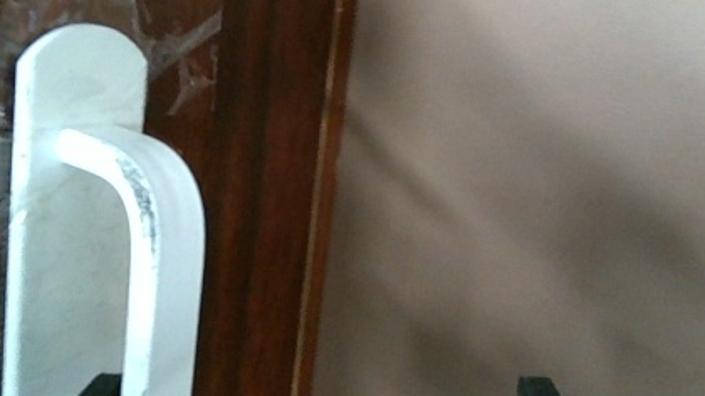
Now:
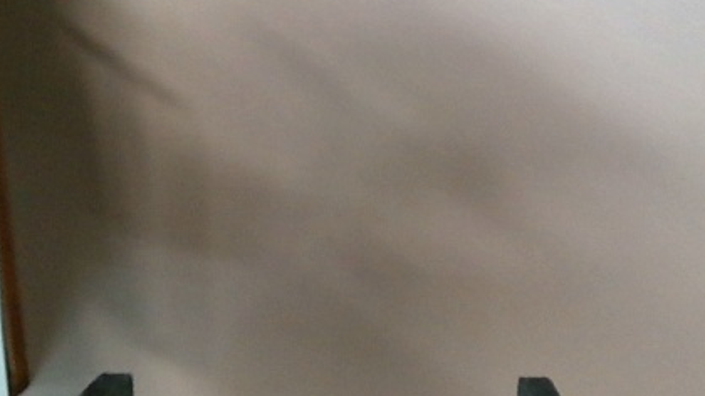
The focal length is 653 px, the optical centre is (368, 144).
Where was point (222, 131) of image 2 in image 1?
[681, 354]
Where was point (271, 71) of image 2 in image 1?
out of view
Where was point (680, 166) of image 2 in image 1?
out of view
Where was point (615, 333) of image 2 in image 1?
out of view
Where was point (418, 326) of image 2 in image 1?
out of view
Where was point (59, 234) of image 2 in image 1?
out of view
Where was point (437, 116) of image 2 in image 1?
out of view
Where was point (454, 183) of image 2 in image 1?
out of view
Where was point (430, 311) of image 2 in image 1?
out of view
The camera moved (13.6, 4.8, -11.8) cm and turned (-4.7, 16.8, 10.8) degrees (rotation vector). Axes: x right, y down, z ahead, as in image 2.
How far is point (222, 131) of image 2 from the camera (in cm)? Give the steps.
Match in image 1: (681, 354)
Lens distortion: small
Corrected for the turn = (681, 354) rotated by (4.7, -16.8, -10.8) degrees = (491, 242)
Disparity in x = 491 − 222 = 269 px
Pixels from centre = 491 − 368 = 123 px
Depth = (focal length × move right − pixels from centre × move ahead) / disparity = (653 × 13.6 − 123 × (-11.8)) / 269 = (8880.8 − (-1451.4)) / 269 = 10332.2 / 269 = 38.4 cm
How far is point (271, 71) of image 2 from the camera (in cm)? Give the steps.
Match in image 1: out of view, so can't triangulate
Estimated depth ≈ 36.5 cm
